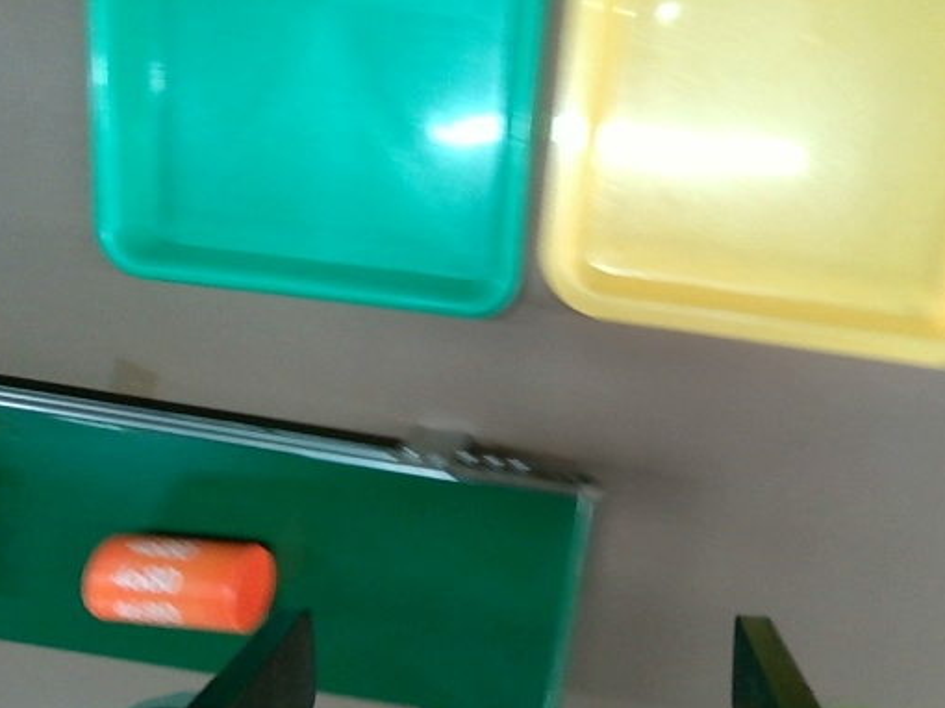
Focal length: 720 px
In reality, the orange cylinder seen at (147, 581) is 48 mm wide.
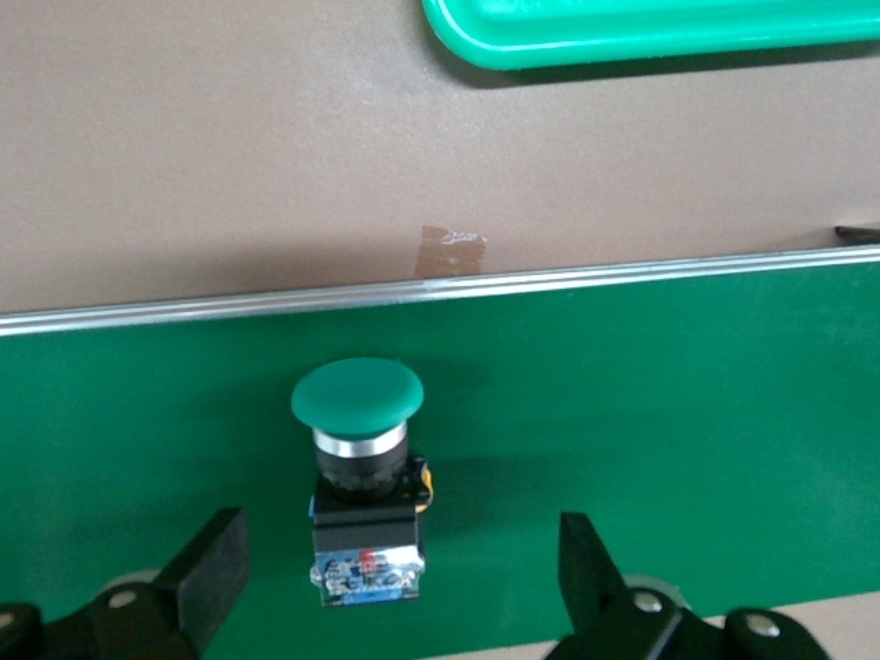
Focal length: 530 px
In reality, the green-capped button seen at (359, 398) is 39 mm wide.
